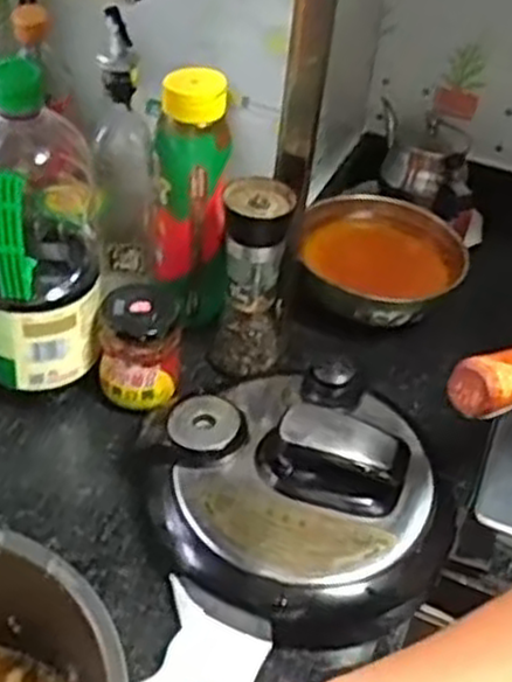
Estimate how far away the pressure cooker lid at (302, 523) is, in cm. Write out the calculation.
Edges: (148, 511), (457, 511)
Real span ≈ 23.2 cm
Span in pixels = 457 - 148 = 309 px
Focal length ≈ 870 px
Depth = focal length × real span / span in pixels = 870 × 23.2 / 309 = 65.3 cm
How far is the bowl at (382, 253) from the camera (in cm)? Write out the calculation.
Edges: (295, 258), (469, 258)
Real span ≈ 17.5 cm
Span in pixels = 469 - 295 = 174 px
Depth = focal length × real span / span in pixels = 870 × 17.5 / 174 = 87.5 cm
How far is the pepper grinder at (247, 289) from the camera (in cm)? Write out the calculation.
Edges: (262, 177), (244, 378)
Real span ≈ 17.6 cm
Span in pixels = √((262 - 244)² + (378 - 177)²) = 202 px
Depth = focal length × real span / span in pixels = 870 × 17.6 / 202 = 75.8 cm
